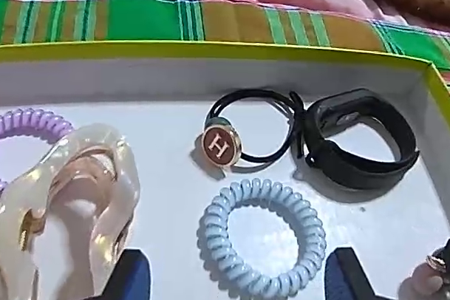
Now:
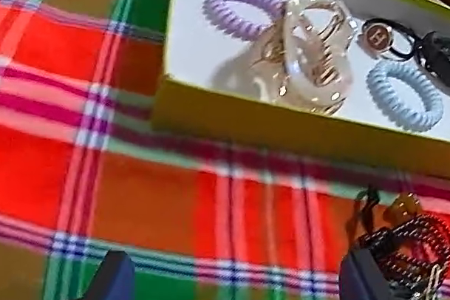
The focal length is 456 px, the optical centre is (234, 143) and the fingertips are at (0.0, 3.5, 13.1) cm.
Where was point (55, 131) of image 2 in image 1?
out of view
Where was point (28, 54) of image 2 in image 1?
out of view
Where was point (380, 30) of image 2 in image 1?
[220, 134]
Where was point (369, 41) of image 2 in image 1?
[208, 153]
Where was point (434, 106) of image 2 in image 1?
[310, 248]
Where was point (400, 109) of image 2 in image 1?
[245, 276]
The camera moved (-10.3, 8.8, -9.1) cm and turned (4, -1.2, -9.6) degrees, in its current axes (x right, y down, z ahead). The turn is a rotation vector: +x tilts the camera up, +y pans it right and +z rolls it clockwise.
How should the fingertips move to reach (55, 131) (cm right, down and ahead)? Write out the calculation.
Match in image 1: out of view, so can't triangulate
Estimated depth ≈ 19.0 cm
Right of the camera ≈ -7.9 cm
Down from the camera ≈ -0.5 cm
Offset = (right, down, depth) - fingertips = (-7.9, -0.5, 19.0) - (0.0, 3.5, 13.1) = (-7.9, -4.0, 5.9) cm
If I closed now, would that point be between the fingertips? no
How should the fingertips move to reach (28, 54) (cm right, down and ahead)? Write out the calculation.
Match in image 1: out of view, so can't triangulate
Estimated depth ≈ 21.1 cm
Right of the camera ≈ -10.4 cm
Down from the camera ≈ -4.5 cm
Offset = (right, down, depth) - fingertips = (-10.4, -4.5, 21.1) - (0.0, 3.5, 13.1) = (-10.4, -8.0, 8.0) cm
If I closed now, would that point be between the fingertips? no
